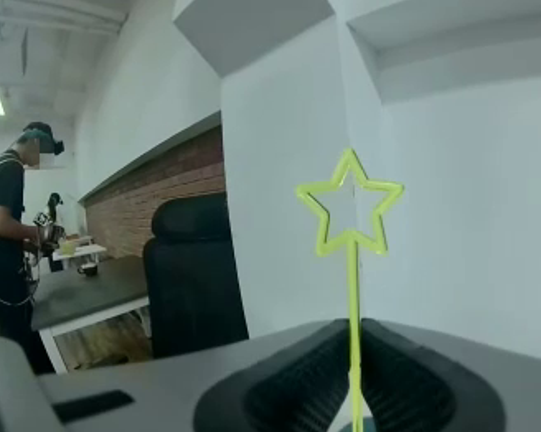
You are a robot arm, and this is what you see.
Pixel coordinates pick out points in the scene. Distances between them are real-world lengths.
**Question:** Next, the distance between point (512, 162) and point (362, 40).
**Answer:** 43.4 centimeters

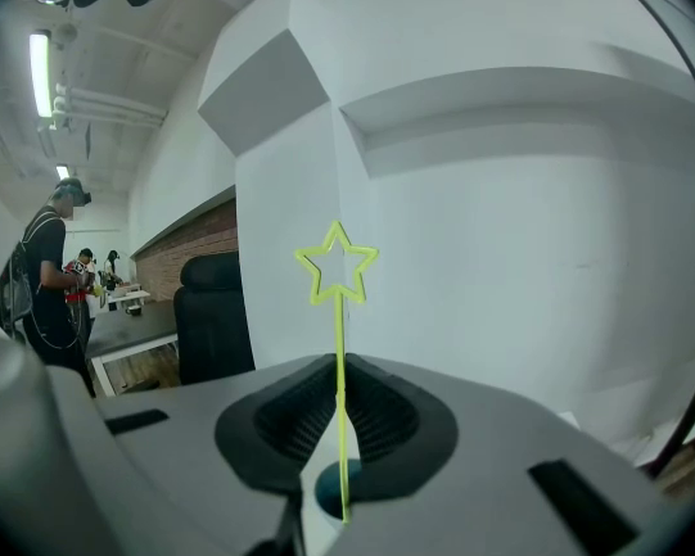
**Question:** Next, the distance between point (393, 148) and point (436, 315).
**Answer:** 48.2 centimeters

